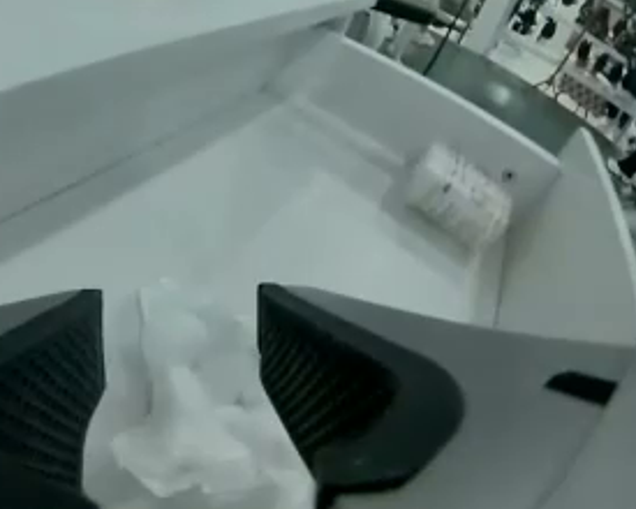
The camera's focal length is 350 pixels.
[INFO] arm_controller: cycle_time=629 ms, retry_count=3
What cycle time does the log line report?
The log line reports a cycle time of 629 ms.

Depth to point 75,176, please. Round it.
about 0.18 m

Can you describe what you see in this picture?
I see two dark gripper jaws over a white drawer or box that holds some crumpled white material and a pale cylindrical item near the far corner, with cluttered shelves in the background.

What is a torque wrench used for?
A torque wrench is used to tighten a bolt or nut to a specific torque.

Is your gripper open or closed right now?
My gripper is open, with a clear gap between its two jaws.

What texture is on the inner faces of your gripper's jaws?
Ridged, with parallel grooves

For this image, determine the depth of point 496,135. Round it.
about 0.31 m

